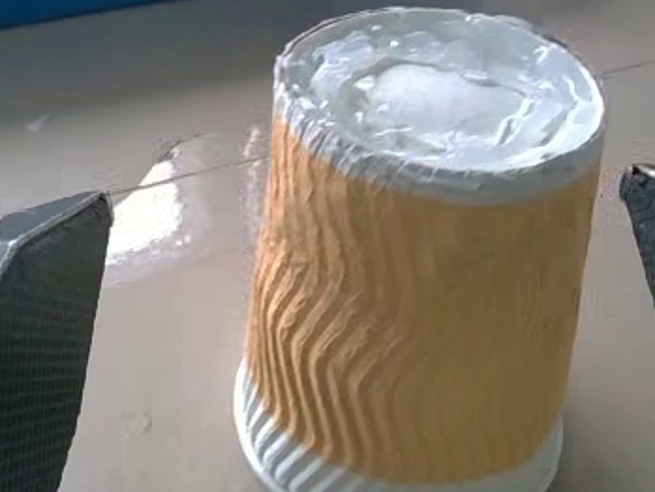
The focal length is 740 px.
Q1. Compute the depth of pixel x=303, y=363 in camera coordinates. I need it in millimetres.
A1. 135

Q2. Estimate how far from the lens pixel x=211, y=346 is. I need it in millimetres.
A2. 178

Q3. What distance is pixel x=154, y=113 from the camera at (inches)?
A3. 10.3

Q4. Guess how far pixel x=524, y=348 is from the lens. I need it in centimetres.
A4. 12.7

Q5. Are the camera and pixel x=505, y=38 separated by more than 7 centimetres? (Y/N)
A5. Y

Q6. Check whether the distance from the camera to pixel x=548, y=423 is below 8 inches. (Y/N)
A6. Y

